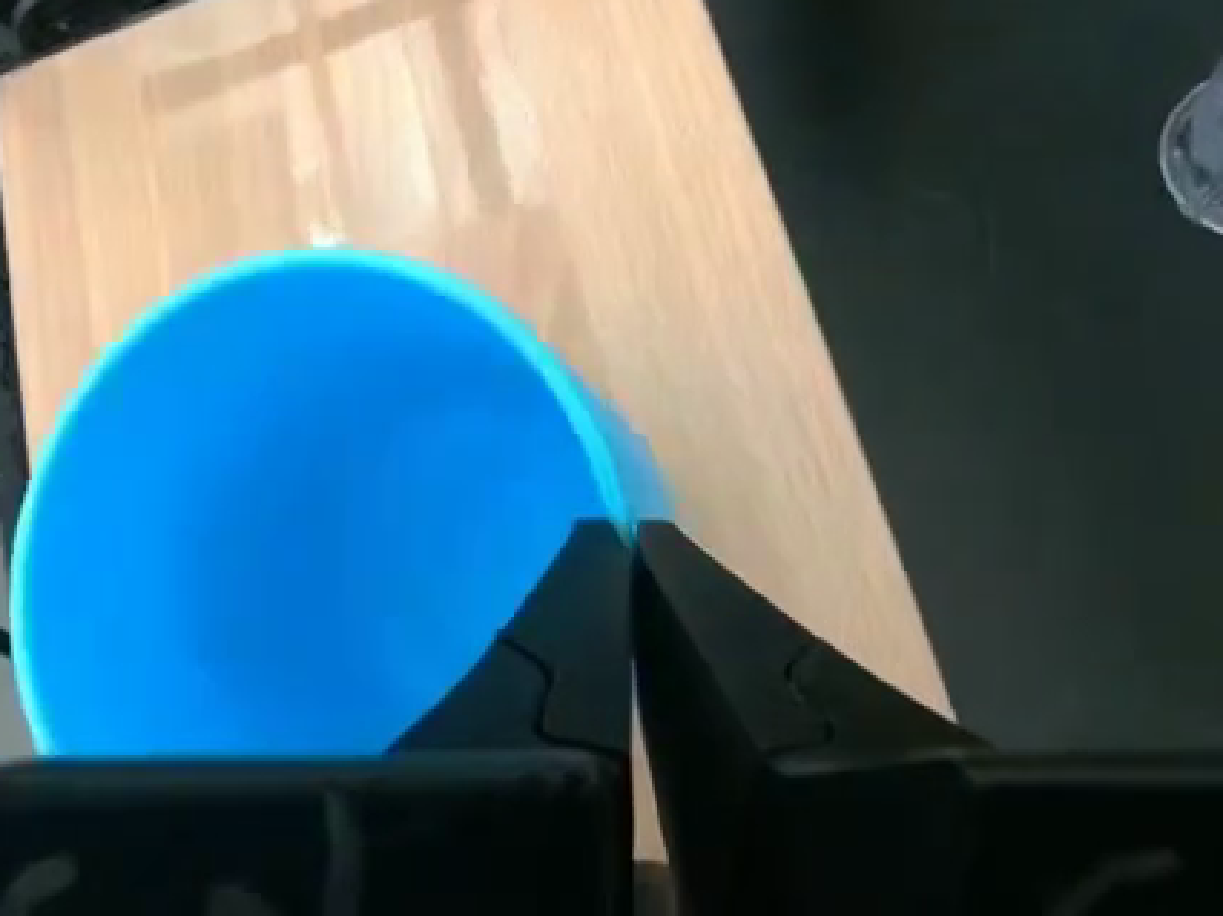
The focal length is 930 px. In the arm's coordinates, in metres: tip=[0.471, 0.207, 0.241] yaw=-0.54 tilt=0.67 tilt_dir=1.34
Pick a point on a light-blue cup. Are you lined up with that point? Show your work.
Light-blue cup: pixel (308, 515)
Spot straight below the gripper: (733, 641)
Gap right in the picture ≈ -0.063 m
Gap up in the picture ≈ 0.016 m
Picture right, in the arm's axes = (cos(yaw), sin(yaw)) = (cos(-0.54), sin(-0.54)) = (0.858, -0.514)
Picture up, in the arm's axes = (-sin(yaw), cos(yaw)) = (0.514, 0.858)
Move = gap right * picture right + gap up * picture up = -0.063 * (0.858, -0.514) + 0.016 * (0.514, 0.858) = (-0.046, 0.046) m
New position = tip + move = (0.471, 0.207) + (-0.046, 0.046) = (0.425, 0.253) m
Length of the move = sqrt((-0.046)^2 + 0.046^2) = 0.065 m
Lined up (within 0.02 m)? 0.065 >= 0.02, so no
